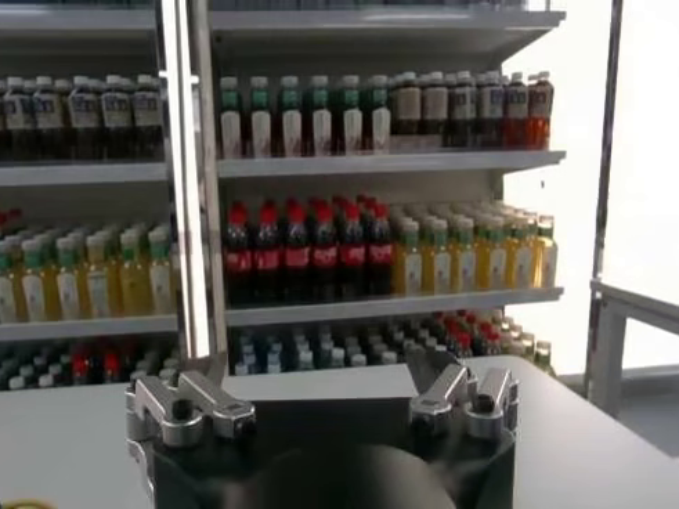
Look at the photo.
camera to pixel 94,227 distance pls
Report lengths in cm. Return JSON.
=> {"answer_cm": 132.1}
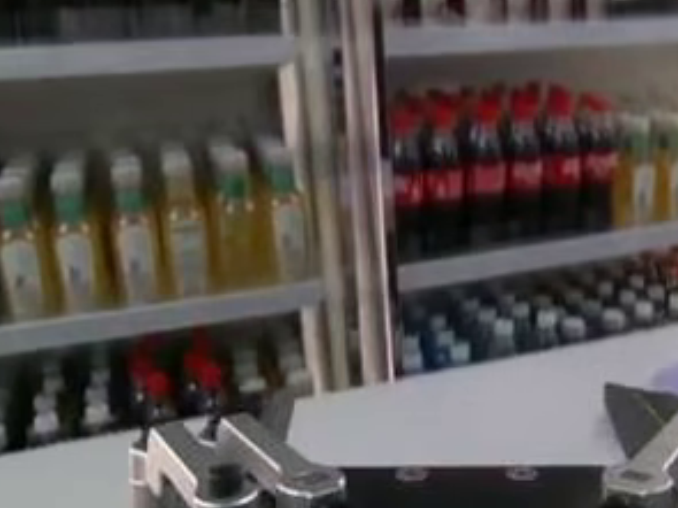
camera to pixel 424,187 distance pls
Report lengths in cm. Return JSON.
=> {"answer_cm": 117.8}
